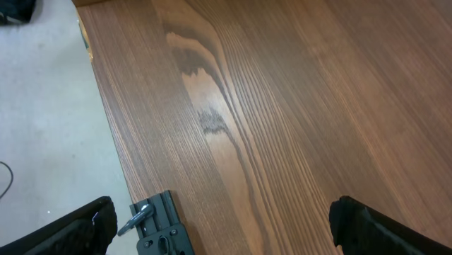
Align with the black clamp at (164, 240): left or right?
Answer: Left.
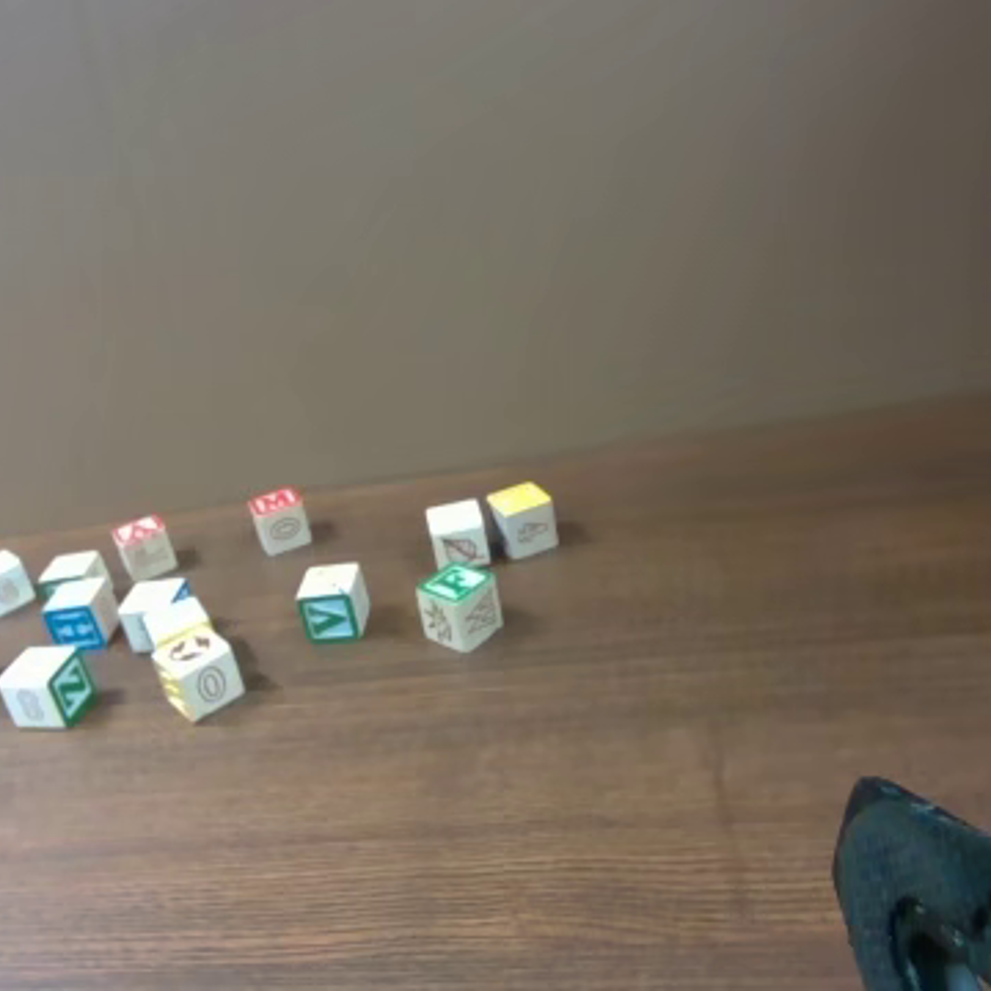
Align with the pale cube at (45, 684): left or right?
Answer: Left.
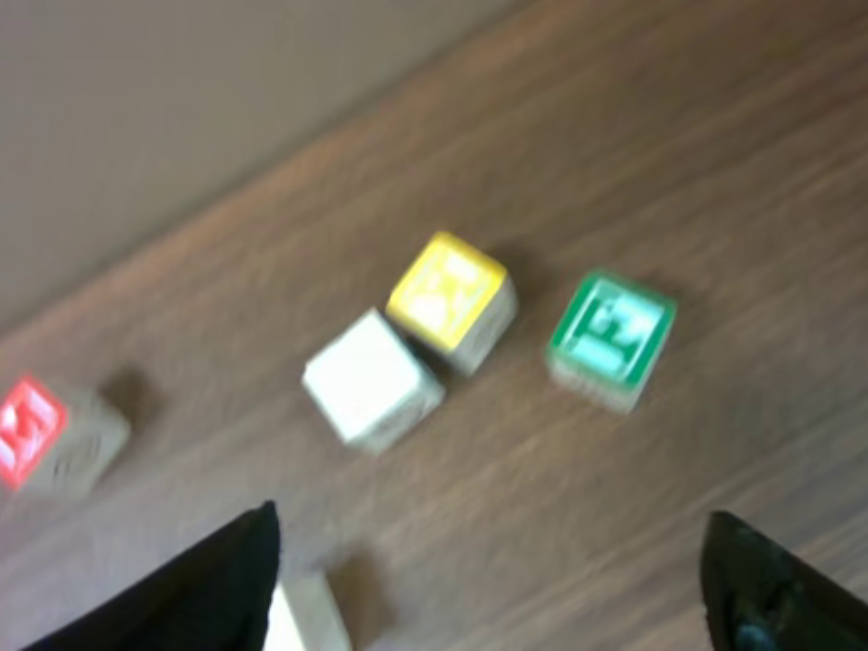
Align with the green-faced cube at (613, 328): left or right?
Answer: Right.
